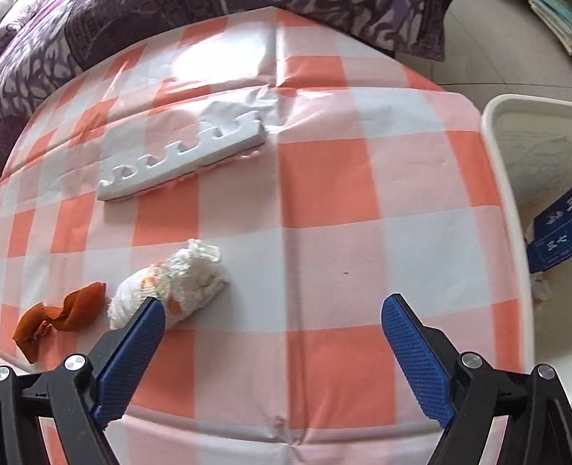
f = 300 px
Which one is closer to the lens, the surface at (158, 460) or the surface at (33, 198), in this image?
the surface at (158, 460)

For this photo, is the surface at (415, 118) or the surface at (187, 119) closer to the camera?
the surface at (415, 118)

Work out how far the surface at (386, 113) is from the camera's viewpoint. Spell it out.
eighteen centimetres

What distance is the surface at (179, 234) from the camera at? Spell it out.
nineteen centimetres

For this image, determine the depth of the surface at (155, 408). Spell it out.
fifteen centimetres

